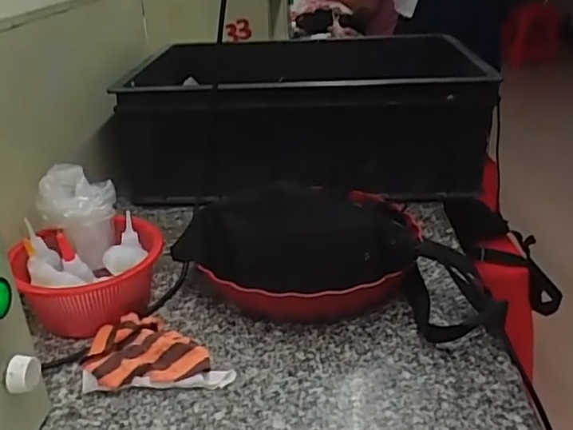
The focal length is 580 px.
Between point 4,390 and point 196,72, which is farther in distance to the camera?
point 196,72

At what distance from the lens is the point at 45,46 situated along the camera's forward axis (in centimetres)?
90.1

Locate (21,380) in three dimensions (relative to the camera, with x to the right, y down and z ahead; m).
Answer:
(-0.183, 0.114, 0.397)

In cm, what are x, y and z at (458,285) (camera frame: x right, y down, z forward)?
(18.4, 7.6, 61.7)

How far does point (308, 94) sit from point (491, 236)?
669 mm

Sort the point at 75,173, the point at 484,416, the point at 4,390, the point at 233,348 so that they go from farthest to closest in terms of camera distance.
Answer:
the point at 75,173 → the point at 233,348 → the point at 484,416 → the point at 4,390

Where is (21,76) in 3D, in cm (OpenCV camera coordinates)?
(-46.8, -24.4, 101.5)

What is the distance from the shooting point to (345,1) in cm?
241.4

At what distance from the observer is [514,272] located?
113.7 cm

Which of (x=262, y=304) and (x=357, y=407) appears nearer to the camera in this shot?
(x=357, y=407)

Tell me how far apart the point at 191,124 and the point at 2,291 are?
0.436m

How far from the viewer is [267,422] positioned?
0.460 metres

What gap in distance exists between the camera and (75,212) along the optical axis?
0.579 meters

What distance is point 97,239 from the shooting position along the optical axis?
1.992 ft

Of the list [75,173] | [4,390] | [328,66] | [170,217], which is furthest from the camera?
[328,66]

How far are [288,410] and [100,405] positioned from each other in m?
0.159

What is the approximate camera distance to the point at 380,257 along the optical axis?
1.923ft

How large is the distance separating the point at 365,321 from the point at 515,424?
0.168 metres

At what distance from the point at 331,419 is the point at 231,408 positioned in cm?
8.3

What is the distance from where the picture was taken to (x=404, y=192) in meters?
0.798

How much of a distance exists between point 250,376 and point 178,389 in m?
0.064

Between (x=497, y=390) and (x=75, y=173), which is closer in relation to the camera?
(x=497, y=390)

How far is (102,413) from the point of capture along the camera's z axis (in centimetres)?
47.6
